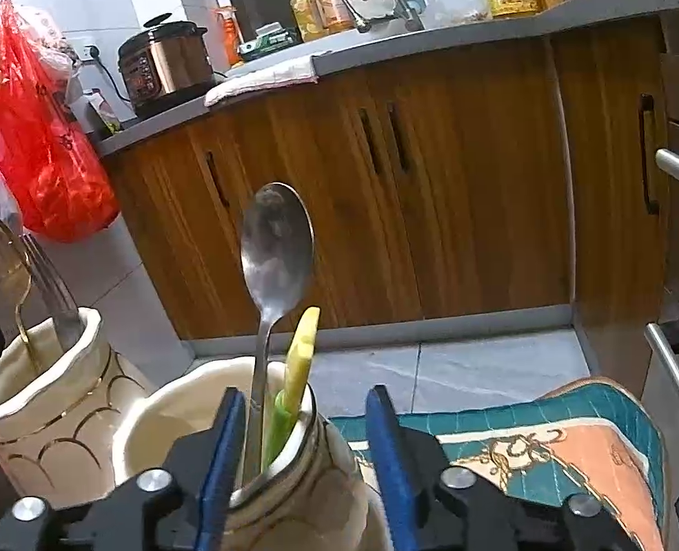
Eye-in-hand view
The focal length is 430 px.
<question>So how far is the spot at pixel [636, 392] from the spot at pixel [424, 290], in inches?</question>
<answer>Approximately 23.9 in.</answer>
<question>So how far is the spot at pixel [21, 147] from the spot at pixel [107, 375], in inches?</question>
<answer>Approximately 33.7 in.</answer>
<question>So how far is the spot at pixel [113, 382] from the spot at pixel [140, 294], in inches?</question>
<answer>Approximately 45.6 in.</answer>
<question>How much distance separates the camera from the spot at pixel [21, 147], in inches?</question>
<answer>It's 27.2 in away.</answer>
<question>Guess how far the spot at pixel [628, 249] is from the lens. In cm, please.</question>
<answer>Its depth is about 55.5 cm.</answer>
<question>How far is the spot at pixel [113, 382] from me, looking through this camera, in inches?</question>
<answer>About 6.1 in.</answer>
